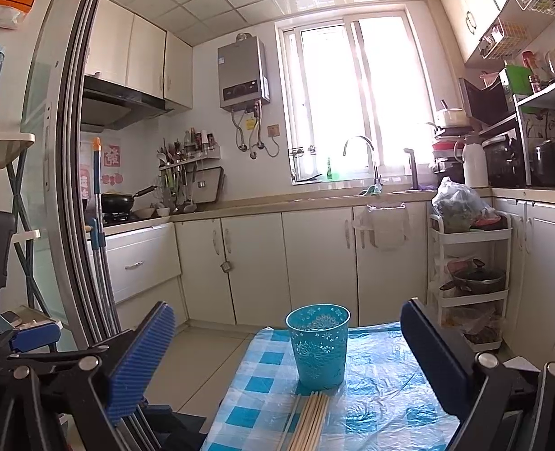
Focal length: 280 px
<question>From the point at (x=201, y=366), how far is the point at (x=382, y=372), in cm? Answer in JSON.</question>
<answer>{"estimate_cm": 107.1}</answer>
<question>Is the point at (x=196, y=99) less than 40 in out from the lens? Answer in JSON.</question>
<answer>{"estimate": false}</answer>
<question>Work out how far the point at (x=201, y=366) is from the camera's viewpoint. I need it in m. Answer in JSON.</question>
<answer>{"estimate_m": 1.284}</answer>
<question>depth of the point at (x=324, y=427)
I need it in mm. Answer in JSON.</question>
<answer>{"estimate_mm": 388}</answer>
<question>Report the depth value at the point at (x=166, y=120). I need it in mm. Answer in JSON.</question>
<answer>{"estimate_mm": 2154}</answer>
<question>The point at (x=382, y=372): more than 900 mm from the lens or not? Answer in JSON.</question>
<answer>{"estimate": false}</answer>
